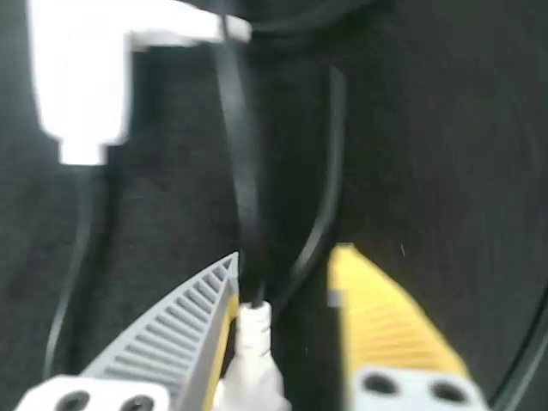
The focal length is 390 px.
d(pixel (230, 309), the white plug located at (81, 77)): 0.085 m
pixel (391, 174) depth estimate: 0.181 m
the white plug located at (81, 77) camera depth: 0.121 m
